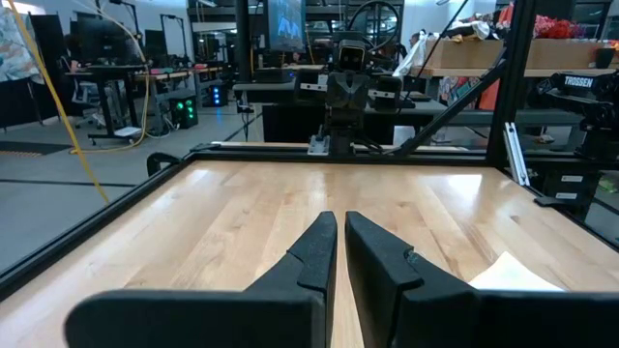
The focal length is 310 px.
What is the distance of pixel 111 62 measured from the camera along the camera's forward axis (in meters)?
3.788

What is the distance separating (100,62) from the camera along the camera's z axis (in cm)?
369.9

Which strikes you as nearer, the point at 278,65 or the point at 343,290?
the point at 343,290

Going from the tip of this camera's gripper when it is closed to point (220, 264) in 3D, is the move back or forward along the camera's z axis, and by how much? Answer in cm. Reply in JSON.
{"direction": "forward", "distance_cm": 29.0}

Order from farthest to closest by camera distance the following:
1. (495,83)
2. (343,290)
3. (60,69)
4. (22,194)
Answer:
1. (60,69)
2. (22,194)
3. (495,83)
4. (343,290)

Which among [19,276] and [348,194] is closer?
[19,276]

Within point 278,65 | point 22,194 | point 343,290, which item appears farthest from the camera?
point 22,194

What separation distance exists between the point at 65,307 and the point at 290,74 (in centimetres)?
107.0

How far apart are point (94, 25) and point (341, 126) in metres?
4.177

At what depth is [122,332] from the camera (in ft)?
0.119

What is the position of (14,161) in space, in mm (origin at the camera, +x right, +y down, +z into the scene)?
(-3220, -176, 3351)

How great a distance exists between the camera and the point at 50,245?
1.372ft

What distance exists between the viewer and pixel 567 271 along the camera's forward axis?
382 millimetres

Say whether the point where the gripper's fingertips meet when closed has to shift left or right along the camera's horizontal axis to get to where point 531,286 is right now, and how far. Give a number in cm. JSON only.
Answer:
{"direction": "right", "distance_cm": 24.0}

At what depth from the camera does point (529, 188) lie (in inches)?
23.95

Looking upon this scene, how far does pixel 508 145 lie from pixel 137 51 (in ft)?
14.813

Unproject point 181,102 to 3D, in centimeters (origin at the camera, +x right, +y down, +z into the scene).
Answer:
(-178.9, -103.1, 427.5)

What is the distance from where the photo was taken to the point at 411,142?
0.773m

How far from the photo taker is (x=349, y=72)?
0.575 m

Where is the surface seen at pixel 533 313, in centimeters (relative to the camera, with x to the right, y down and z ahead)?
(2.5, 1.5, 3.5)

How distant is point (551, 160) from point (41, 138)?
5306 millimetres

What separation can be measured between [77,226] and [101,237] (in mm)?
41

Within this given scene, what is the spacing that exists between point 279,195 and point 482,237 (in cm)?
34.8

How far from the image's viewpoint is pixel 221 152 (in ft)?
2.673

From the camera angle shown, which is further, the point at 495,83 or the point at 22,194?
the point at 22,194

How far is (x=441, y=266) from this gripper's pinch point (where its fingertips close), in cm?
33.5

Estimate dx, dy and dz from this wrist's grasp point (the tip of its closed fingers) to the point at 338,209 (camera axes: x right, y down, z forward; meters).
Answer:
(0.035, 0.035, 0.435)
